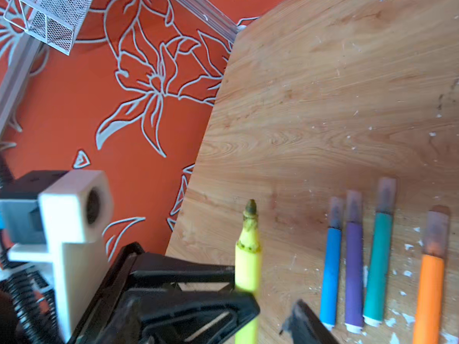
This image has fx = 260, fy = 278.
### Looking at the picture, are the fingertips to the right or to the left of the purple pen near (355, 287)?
left

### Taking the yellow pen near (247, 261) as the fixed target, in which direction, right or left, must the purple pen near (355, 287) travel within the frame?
left

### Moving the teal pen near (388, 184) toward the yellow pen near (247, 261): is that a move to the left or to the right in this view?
left

